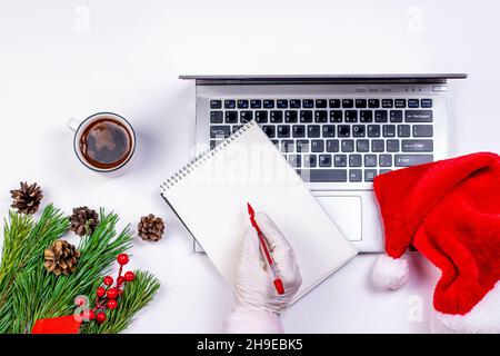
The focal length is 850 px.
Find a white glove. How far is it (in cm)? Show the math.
Position in the image: (261, 283)
Endpoints: (253, 332), (272, 221)
Span in the image = √((272 - 253)² + (332 - 221)²) = 113 px
True span ≈ 13.3 cm
Depth = focal length · true span / span in the image = 850 · 13.3 / 113 = 100.0 cm
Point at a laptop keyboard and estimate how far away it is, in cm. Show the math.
Position in the image: (335, 134)
Endpoints: (210, 122), (432, 140)
Span in the image = √((432 - 210)² + (140 - 122)²) = 223 px
True span ≈ 27.3 cm
Depth = focal length · true span / span in the image = 850 · 27.3 / 223 = 104.1 cm
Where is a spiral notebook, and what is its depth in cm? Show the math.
Position in the image: (268, 193)
Endpoints: (183, 168), (348, 259)
Span in the image = √((348 - 183)² + (259 - 168)²) = 188 px
True span ≈ 23.0 cm
Depth = focal length · true span / span in the image = 850 · 23.0 / 188 = 104.0 cm
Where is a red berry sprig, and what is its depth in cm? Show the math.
Position in the image: (110, 292)
Endpoints: (92, 319), (128, 255)
Span in the image = √((128 - 92)² + (319 - 255)²) = 73 px
True span ≈ 8.9 cm
Depth = focal length · true span / span in the image = 850 · 8.9 / 73 = 103.6 cm
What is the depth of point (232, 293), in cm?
104.6
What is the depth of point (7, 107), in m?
1.073
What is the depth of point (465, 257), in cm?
98.5
